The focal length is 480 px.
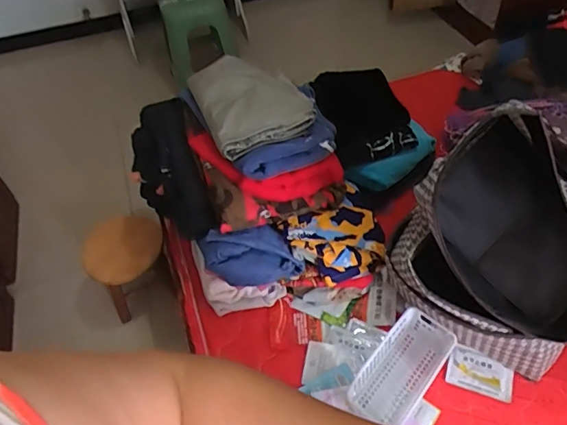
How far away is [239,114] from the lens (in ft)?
3.699

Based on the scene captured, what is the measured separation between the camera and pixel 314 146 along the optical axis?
1.117 meters

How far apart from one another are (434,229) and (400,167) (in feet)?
1.403

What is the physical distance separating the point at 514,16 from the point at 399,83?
0.478 metres

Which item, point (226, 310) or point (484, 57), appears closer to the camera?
point (226, 310)

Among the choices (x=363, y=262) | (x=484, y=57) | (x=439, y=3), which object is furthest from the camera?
(x=439, y=3)

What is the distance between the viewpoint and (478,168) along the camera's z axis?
987 mm

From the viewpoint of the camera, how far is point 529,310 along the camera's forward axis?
1.002 m

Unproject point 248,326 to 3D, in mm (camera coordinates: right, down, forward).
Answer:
(-83, 274, 1176)

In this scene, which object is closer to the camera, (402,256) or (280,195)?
(402,256)

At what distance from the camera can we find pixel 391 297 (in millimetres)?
1193

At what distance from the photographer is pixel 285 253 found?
1128 millimetres

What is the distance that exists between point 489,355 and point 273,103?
757 mm

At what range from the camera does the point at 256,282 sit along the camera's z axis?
1133 mm

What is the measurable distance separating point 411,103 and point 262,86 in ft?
2.349

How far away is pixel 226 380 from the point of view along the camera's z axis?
39.4 centimetres

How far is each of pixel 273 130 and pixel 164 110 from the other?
37.0cm

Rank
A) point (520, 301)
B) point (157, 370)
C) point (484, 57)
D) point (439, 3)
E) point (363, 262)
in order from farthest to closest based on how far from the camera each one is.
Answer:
1. point (439, 3)
2. point (484, 57)
3. point (363, 262)
4. point (520, 301)
5. point (157, 370)

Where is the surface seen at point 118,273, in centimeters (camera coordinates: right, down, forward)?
(-51.2, 18.9, 152.8)

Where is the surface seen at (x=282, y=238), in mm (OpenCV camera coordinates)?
(0, 61, 1134)

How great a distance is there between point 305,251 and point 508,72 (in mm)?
962

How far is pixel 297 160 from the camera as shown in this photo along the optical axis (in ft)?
3.657

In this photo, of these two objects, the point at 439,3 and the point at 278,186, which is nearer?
the point at 278,186
